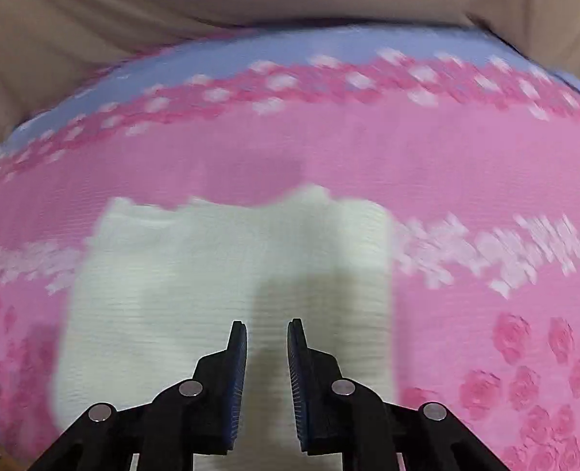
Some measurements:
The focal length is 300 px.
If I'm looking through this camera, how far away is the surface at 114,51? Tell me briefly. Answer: About 55.9 centimetres from the camera.
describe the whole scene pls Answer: The gripper is looking at a plain, pale cloth spread on a pink fabric with white and reddish-pink flowers. The pink fabric has a blue band towards its far edge, and there's a beige-brown area behind it. The two jaws are apart, and the pale cloth shows between them.
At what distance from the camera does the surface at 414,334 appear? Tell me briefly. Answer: 19.1 centimetres from the camera.
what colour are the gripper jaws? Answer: The gripper jaws are black.
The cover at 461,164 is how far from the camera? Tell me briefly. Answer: About 25.7 centimetres.
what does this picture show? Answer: A pale off-white cloth lies on a pink flower-patterned fabric, with two gripper jaws at the bottom of the view.
